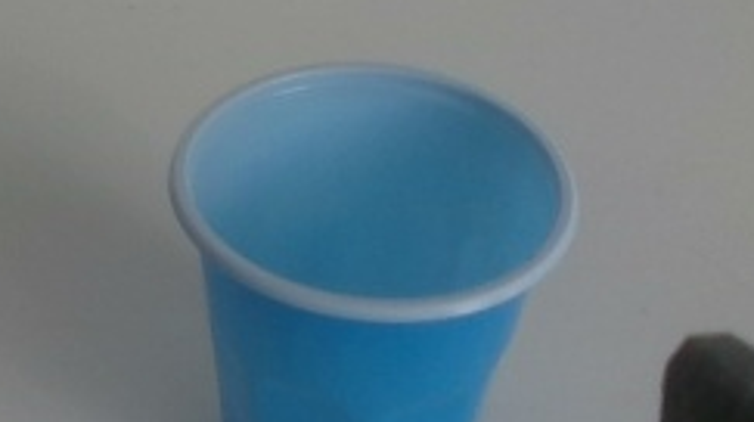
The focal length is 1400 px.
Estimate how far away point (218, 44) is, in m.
0.45
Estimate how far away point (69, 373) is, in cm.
32.9
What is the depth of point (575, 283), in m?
0.35
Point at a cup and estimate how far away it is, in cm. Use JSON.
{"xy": [373, 206], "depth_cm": 30.5}
